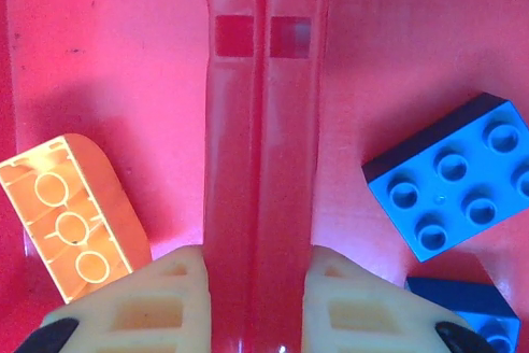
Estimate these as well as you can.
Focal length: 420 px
**Does the direction the gripper faces take it within 2 centimetres of the divider at (257, 113)?
Options: No | Yes**
No

